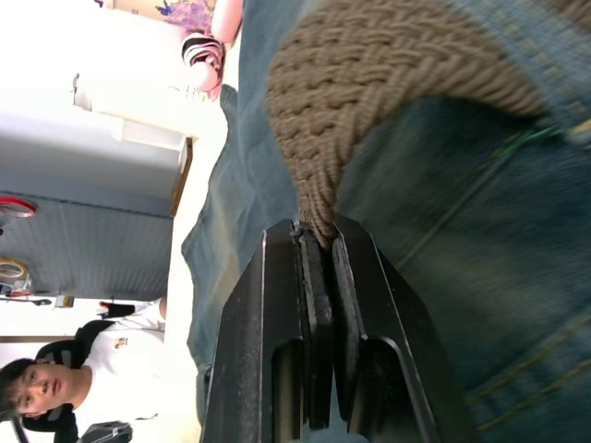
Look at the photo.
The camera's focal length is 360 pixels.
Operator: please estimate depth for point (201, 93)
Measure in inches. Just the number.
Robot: 24.2
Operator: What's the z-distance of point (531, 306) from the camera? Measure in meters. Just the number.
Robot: 0.081
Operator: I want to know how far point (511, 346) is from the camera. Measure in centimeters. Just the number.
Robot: 8.3
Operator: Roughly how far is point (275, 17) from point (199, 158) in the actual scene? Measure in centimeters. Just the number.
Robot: 43.6
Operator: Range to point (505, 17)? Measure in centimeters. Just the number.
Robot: 6.9
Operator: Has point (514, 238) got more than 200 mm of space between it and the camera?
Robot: no
